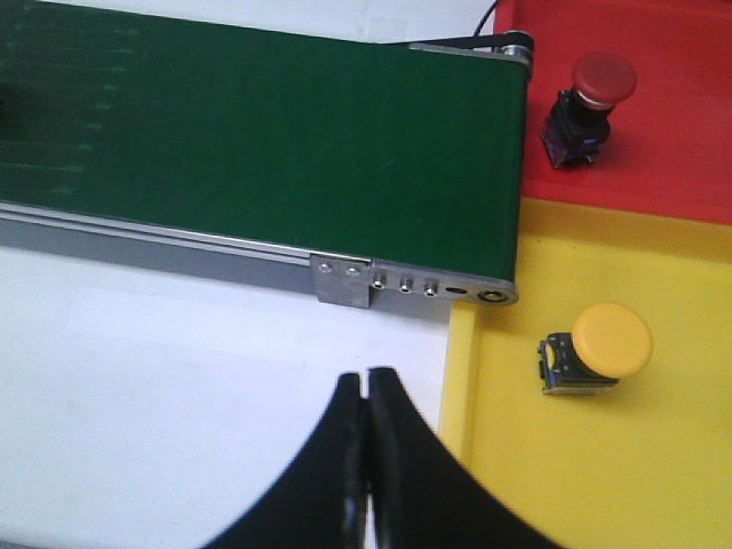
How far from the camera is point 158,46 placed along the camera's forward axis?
1.180 ft

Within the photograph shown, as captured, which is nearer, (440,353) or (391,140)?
(391,140)

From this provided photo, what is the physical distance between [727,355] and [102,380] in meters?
0.384

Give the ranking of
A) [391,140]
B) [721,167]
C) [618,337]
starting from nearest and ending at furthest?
[618,337] < [391,140] < [721,167]

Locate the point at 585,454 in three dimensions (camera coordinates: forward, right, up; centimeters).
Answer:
(32.8, 12.8, -11.2)

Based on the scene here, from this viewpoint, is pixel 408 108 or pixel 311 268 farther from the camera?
pixel 408 108

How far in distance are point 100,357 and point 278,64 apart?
21.3cm

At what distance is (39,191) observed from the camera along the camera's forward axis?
317 mm

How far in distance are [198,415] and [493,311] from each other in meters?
0.193

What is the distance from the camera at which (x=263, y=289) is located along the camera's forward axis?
37.0cm

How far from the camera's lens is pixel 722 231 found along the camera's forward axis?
35.5 centimetres

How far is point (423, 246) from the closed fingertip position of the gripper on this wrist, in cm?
19.5

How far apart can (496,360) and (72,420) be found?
0.845 ft

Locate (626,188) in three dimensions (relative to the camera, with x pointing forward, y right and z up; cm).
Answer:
(39.8, 18.5, 5.1)

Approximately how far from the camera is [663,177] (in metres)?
0.402

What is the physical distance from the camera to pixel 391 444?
84 mm

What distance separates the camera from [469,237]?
308 mm

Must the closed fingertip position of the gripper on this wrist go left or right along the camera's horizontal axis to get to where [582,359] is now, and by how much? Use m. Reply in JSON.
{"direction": "right", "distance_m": 0.104}

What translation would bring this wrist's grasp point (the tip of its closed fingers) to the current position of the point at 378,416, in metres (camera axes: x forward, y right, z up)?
(-0.024, 0.000, 0.006)

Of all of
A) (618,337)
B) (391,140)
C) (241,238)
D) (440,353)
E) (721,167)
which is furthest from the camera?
(721,167)

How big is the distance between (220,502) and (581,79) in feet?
1.061

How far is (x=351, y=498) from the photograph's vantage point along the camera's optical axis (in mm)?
71

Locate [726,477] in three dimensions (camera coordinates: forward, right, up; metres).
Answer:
(0.321, 0.206, -0.122)

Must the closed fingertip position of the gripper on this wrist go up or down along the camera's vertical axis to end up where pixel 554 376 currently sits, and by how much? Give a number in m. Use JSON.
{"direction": "down", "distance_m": 0.033}

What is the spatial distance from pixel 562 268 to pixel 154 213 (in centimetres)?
25.6

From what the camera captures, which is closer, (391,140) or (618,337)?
(618,337)

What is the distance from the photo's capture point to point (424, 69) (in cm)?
35.3
